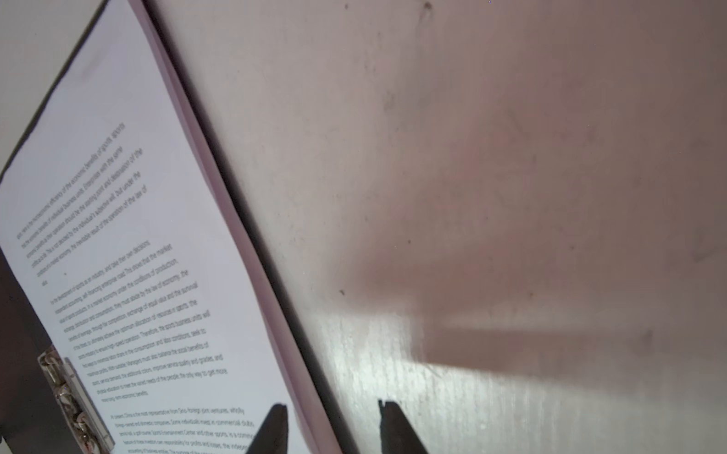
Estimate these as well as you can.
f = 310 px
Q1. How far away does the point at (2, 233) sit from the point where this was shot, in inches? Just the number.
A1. 7.9

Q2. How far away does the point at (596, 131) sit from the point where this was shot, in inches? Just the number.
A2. 3.1

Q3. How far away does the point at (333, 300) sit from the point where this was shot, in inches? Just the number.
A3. 4.5

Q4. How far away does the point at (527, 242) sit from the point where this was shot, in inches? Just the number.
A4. 3.5

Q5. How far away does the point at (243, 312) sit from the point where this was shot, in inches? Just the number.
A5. 5.1

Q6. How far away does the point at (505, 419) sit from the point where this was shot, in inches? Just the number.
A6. 4.0

